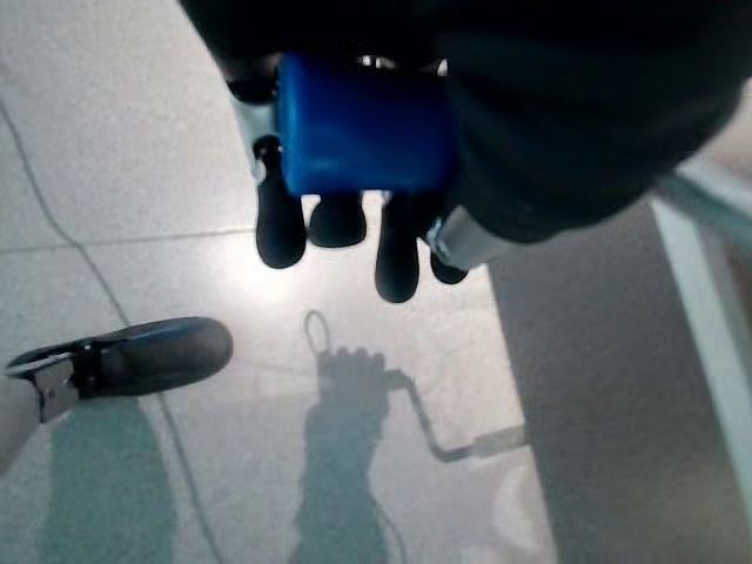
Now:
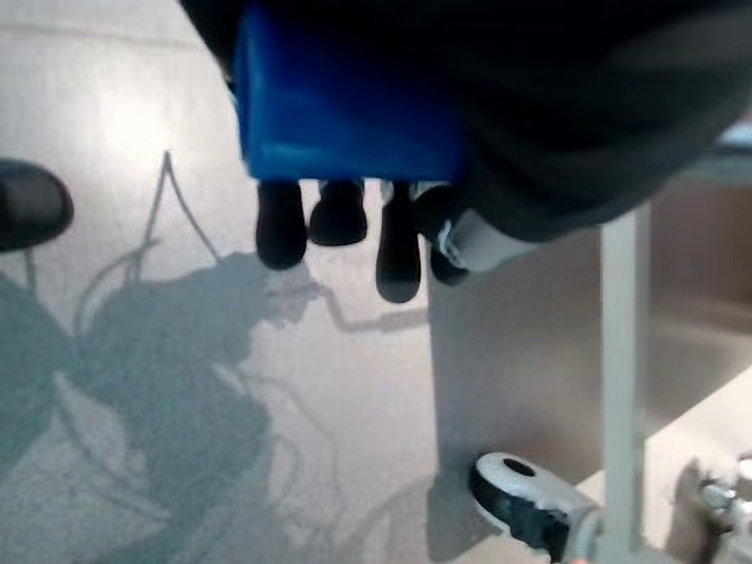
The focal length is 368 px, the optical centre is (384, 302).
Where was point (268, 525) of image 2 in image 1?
out of view
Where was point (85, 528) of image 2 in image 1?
out of view
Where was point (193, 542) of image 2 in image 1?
out of view
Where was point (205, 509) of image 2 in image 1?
out of view
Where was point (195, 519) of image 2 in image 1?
out of view
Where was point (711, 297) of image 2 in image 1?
out of view
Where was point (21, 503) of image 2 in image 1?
out of view
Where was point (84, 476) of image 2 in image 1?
out of view
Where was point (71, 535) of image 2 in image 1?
out of view
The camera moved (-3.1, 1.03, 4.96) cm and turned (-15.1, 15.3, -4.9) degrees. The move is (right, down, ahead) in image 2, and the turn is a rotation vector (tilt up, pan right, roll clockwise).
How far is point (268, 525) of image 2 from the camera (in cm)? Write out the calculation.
Match in image 1: out of view, so can't triangulate
Depth by eye ≈ 38.5 cm
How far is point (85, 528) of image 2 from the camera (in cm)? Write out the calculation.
Match in image 1: out of view, so can't triangulate
Depth by eye ≈ 32.2 cm
